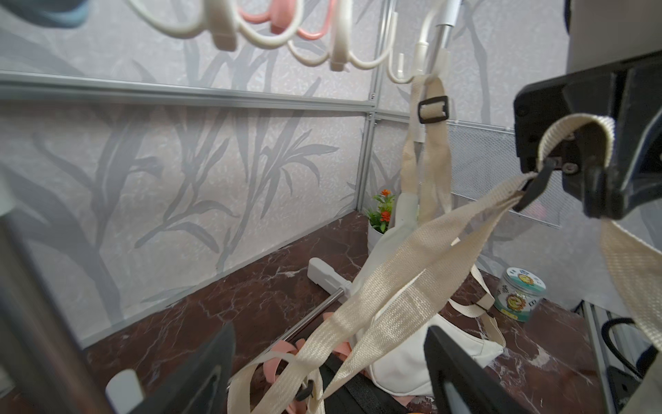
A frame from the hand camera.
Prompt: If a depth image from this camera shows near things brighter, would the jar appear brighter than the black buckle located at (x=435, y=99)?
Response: No.

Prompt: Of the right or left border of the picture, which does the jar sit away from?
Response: Left.

